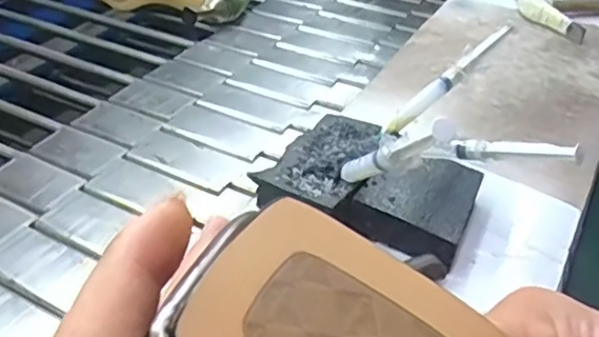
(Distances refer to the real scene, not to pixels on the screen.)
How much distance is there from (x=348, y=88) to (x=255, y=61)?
149 millimetres

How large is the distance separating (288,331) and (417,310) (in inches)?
1.83

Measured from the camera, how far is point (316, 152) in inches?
22.21

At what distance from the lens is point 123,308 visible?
13.4cm

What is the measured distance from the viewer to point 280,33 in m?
0.97

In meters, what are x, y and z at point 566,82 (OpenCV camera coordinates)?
(0.303, -0.097, 0.733)

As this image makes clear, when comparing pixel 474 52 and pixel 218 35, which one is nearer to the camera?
pixel 474 52

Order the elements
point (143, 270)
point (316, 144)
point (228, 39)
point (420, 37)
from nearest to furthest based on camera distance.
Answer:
point (143, 270) < point (316, 144) < point (420, 37) < point (228, 39)

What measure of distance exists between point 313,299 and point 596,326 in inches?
3.74

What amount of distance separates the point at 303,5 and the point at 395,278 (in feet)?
3.02

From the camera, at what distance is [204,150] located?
71.6 centimetres

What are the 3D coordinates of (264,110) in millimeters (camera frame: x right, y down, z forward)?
(-42, -71, 783)

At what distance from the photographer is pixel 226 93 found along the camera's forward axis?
819mm

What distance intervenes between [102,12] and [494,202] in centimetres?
72.1

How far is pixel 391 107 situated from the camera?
28.84 inches

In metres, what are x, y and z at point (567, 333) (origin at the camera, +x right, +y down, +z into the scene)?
(0.082, 0.050, 0.197)

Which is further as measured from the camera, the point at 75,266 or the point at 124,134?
the point at 124,134

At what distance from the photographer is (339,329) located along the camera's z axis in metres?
0.16

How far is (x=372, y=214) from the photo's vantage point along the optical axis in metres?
0.51

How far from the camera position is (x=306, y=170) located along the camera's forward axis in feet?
1.78

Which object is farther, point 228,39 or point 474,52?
point 228,39

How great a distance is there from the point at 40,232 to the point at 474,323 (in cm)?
50.5

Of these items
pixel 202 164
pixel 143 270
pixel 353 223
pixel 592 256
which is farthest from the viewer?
pixel 592 256
